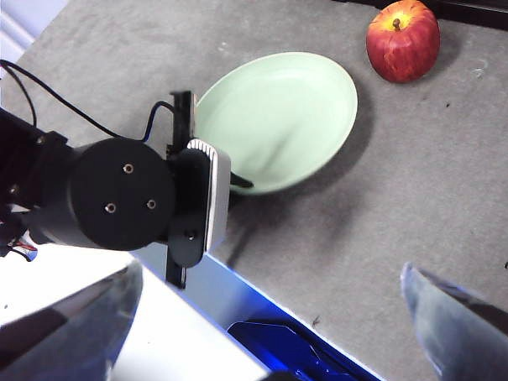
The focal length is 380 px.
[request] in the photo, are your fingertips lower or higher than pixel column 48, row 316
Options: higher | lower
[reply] higher
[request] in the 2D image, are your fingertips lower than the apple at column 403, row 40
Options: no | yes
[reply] yes
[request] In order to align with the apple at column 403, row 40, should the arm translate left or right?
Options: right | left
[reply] right
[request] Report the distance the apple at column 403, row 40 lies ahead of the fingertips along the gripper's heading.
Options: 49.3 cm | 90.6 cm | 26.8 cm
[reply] 26.8 cm
